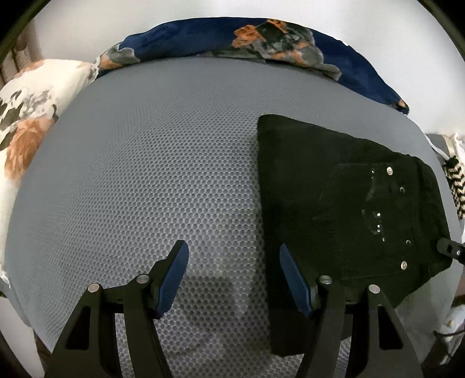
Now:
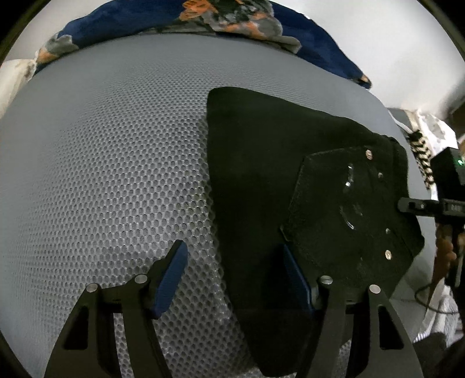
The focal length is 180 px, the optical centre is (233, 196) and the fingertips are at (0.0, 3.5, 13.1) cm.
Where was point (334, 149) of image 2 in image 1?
[359, 163]
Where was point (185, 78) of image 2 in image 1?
[238, 102]
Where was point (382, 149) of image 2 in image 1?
[403, 166]
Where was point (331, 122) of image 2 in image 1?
[355, 142]
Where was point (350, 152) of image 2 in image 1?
[372, 167]
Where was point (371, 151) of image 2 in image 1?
[392, 168]
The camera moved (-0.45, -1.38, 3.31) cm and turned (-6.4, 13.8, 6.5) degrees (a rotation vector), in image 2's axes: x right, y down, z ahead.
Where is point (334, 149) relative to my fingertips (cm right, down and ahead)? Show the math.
Same point in image 1: (359, 163)
Lens distortion: too large to triangulate
Depth by eye: about 13.6 cm
Right of the camera: about 9.0 cm
Down from the camera: about -4.1 cm
From the fingertips = (right, down, depth) - fingertips = (9.0, -4.1, 13.6) - (0.0, 3.5, 13.1) = (9.0, -7.6, 0.5) cm
Between the fingers? no
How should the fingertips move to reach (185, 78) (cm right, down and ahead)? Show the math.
Same point in image 1: (238, 102)
Lens distortion: too large to triangulate
Depth by eye: about 18.8 cm
Right of the camera: about -6.1 cm
Down from the camera: about -15.1 cm
From the fingertips = (right, down, depth) - fingertips = (-6.1, -15.1, 18.8) - (0.0, 3.5, 13.1) = (-6.1, -18.6, 5.7) cm
Between the fingers? no
